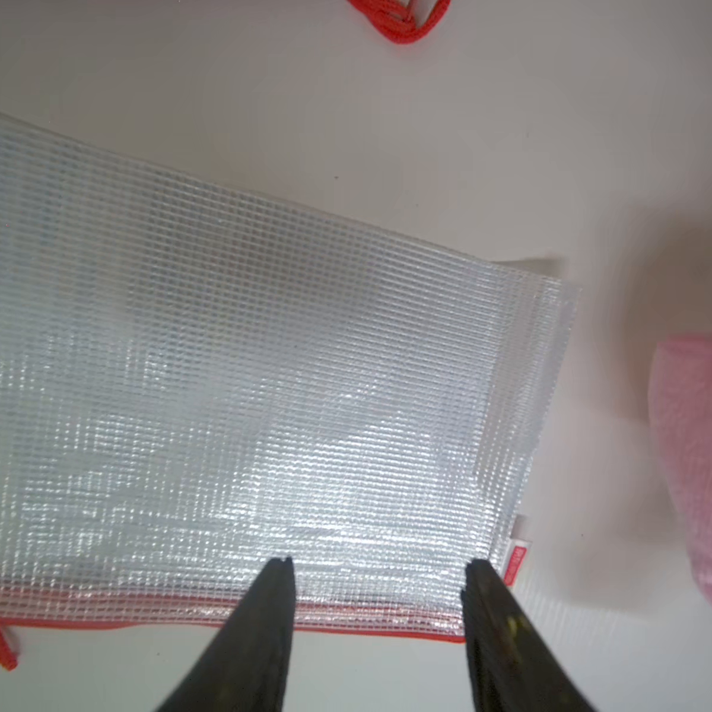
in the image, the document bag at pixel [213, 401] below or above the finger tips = above
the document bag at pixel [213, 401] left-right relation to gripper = left
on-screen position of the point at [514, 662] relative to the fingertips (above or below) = below
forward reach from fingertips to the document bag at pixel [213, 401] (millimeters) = 77
